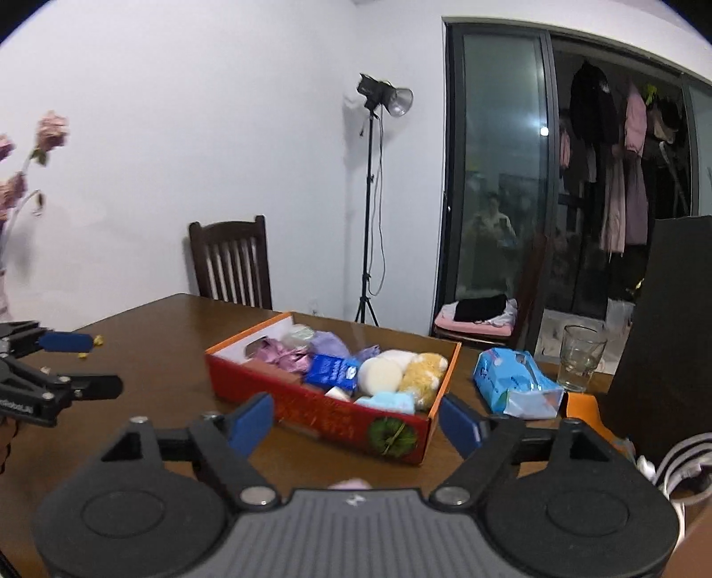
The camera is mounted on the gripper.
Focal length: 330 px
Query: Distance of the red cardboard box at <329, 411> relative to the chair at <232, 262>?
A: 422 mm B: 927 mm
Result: B
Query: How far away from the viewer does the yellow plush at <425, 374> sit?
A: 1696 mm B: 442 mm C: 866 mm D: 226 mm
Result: B
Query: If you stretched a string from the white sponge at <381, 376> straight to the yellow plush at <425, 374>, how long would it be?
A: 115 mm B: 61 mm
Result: B
